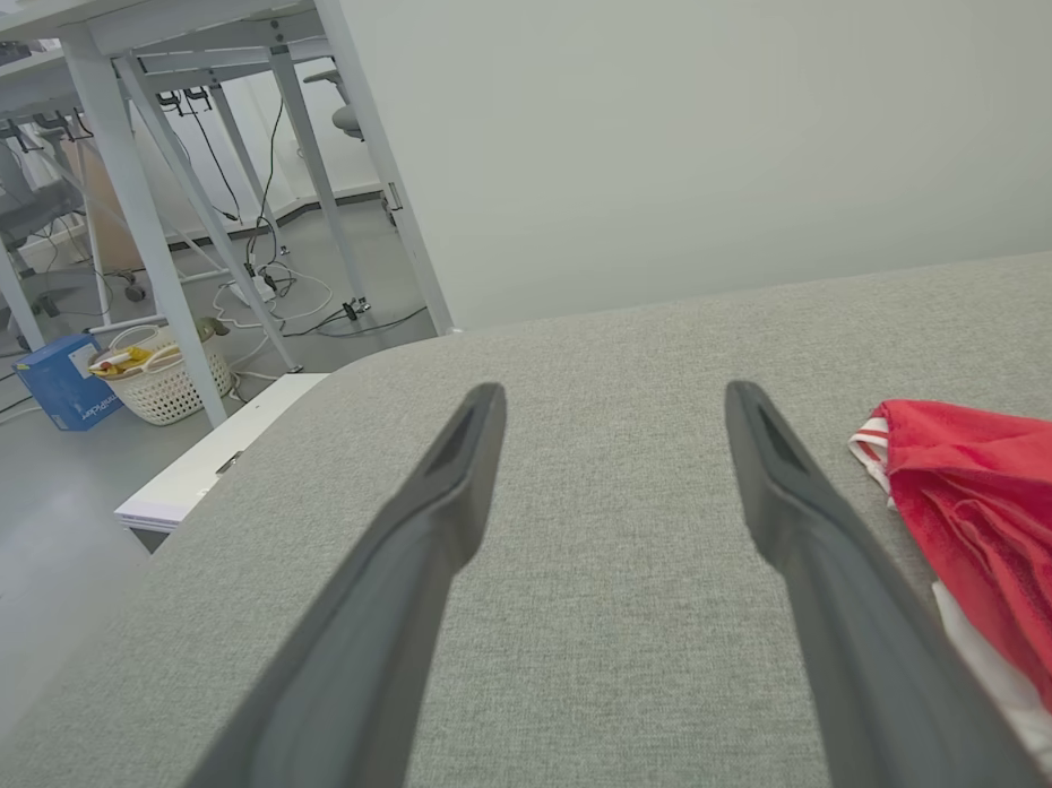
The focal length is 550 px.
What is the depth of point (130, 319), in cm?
204.9
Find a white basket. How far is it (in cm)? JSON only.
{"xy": [154, 388], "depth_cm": 124.4}
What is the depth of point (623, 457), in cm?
30.5
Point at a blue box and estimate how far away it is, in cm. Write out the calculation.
Location: (74, 394)
Edge pixels: (48, 343), (95, 423)
Size in pixels = sqrt((95 - 48)^2 + (423 - 343)^2) = 93 px
Actual size ≈ 22.3 cm
Depth = focal length * actual size / size in pixels = 550 * 22.3 / 93 = 131.9 cm
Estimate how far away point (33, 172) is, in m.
2.005
